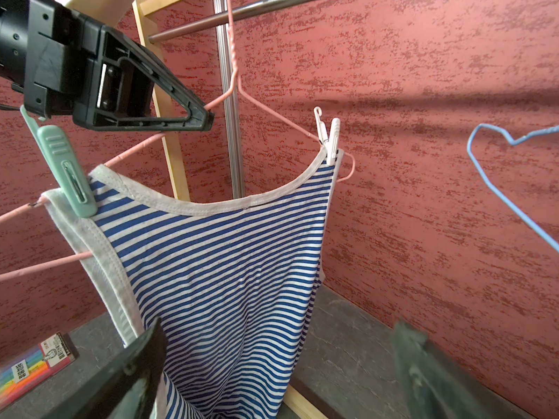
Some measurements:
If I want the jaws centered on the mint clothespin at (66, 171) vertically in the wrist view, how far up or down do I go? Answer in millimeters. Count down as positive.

-35

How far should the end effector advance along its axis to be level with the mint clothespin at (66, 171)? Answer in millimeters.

91

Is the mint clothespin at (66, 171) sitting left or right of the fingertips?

left

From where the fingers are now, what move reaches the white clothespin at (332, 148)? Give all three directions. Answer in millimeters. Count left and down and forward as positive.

[-72, -10, +254]

